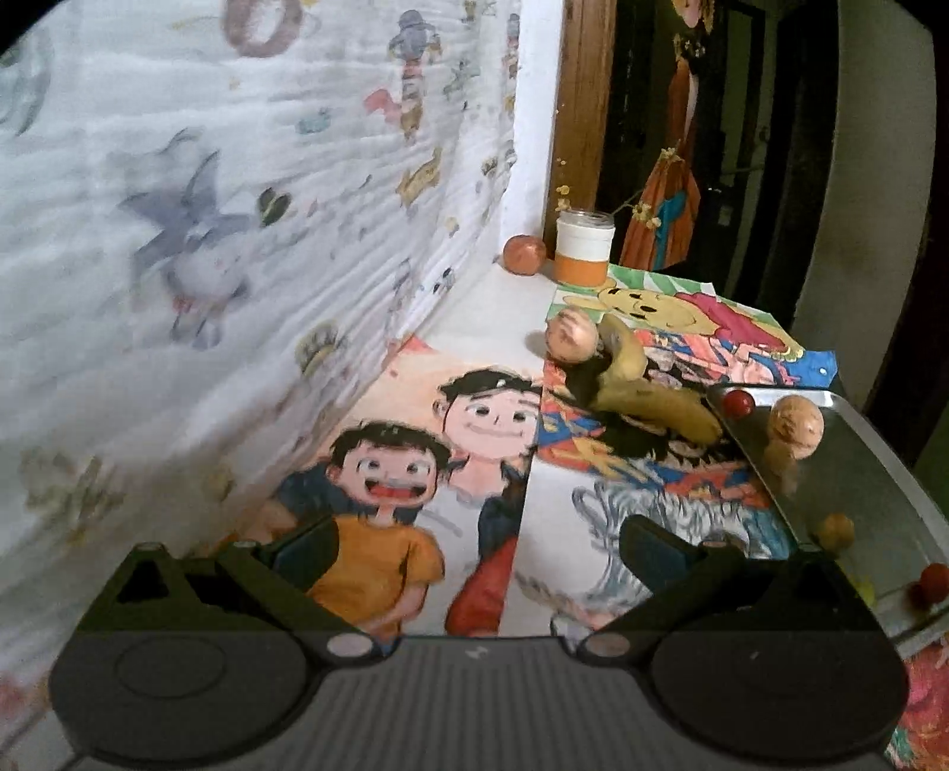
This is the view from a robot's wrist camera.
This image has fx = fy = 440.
In a y-up frame laid over the photo, is the y component of the offset vector from the reddish apple toward the cartoon drawings positive or negative?
1. positive
2. negative
2
From the viewpoint of someone looking back toward the camera, is the cartoon drawings left of the round pale fruit located at column 572, row 337?
1. no
2. yes
1
If you crop this photo a little at a time from the top edge, which of the cartoon drawings or the round pale fruit located at column 572, row 337 gets cut off first?
1. the round pale fruit
2. the cartoon drawings
1
If someone behind the camera can't find the round pale fruit located at column 572, row 337, should I say check to the right or left of the cartoon drawings?
1. right
2. left
1
